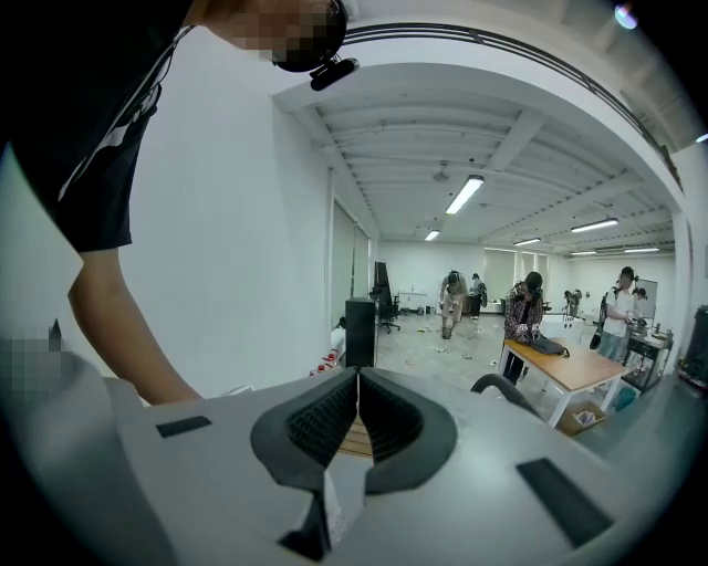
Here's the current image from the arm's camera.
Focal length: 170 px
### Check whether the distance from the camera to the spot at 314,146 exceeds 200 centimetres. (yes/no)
no

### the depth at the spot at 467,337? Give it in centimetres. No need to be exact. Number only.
342

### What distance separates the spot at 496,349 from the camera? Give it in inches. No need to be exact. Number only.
105

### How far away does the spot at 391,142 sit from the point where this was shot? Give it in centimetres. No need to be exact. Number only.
150

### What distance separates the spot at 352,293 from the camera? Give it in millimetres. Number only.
3810

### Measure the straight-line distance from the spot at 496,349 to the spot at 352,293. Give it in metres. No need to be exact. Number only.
3.30

